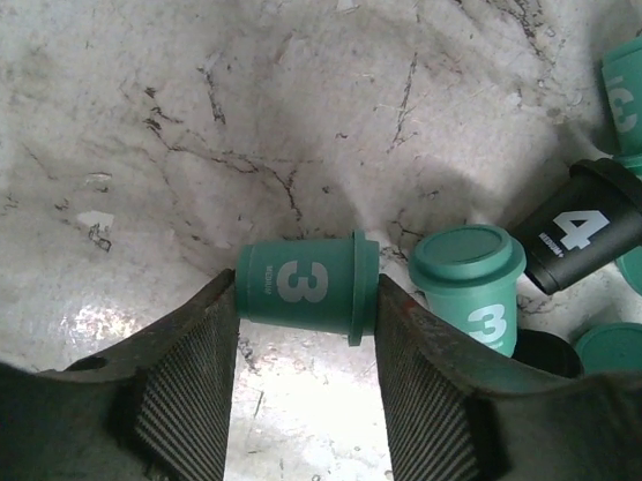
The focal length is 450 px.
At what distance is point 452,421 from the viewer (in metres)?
0.07

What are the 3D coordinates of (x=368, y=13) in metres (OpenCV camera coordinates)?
(0.016, -0.074, 0.145)

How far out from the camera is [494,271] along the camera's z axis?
0.13 meters

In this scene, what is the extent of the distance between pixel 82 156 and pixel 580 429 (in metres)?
0.15

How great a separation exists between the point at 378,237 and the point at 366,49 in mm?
64

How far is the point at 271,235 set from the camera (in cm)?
15.5

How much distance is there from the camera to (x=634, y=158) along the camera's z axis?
14.8 cm

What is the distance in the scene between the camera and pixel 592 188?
144 mm

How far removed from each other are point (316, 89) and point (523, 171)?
81 millimetres

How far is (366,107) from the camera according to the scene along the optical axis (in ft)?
0.50

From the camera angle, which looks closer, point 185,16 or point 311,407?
point 185,16

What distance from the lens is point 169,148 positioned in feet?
0.47

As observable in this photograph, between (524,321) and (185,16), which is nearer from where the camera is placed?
(185,16)

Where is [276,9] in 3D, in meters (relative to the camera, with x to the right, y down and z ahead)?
(-0.014, -0.073, 0.141)

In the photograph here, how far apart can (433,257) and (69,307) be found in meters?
0.12

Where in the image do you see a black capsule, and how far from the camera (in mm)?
(584, 226), 142 mm

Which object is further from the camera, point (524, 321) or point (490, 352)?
point (524, 321)

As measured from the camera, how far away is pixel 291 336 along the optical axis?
164 mm

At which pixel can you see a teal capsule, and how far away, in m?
(296, 286), 0.131 m
